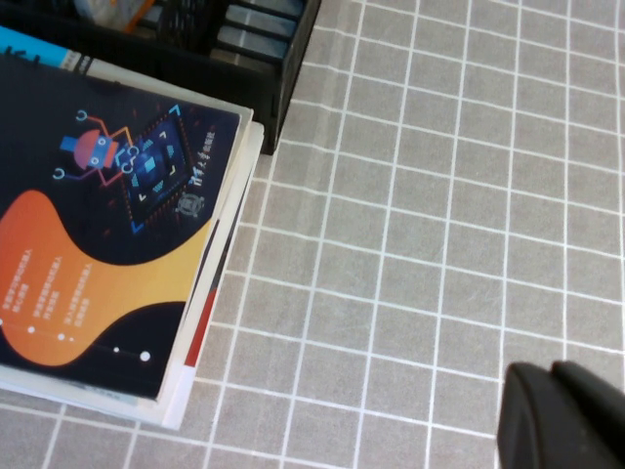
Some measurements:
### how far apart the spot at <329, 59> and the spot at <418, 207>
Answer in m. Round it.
0.15 m

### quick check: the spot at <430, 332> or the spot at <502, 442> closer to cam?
The spot at <502, 442>

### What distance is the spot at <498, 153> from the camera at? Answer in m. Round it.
0.49 m

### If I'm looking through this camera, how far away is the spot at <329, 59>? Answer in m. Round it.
0.50 m

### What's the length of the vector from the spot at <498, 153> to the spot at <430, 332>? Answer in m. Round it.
0.17 m

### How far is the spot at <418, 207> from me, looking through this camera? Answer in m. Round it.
0.47 m

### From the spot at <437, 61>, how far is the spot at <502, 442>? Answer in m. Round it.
0.45 m

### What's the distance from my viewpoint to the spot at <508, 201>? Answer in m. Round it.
0.48 m

